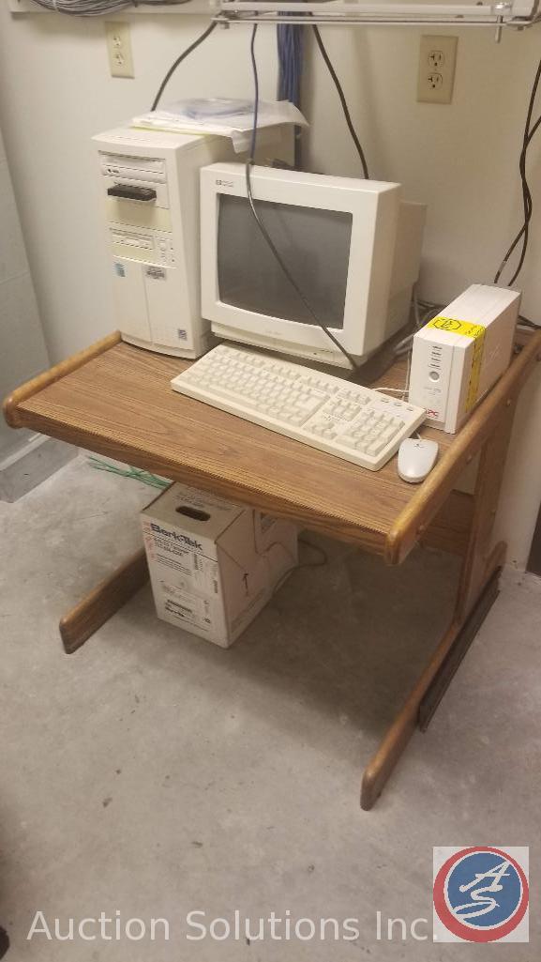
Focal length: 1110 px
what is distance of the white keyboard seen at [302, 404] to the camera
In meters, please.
2.03
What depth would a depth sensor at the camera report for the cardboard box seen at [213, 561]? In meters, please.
2.37
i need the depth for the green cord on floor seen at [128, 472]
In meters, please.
3.13
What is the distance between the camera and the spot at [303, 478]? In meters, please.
1.90
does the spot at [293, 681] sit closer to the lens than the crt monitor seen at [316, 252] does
No.
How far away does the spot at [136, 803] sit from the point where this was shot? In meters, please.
2.22
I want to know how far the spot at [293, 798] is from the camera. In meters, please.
2.21
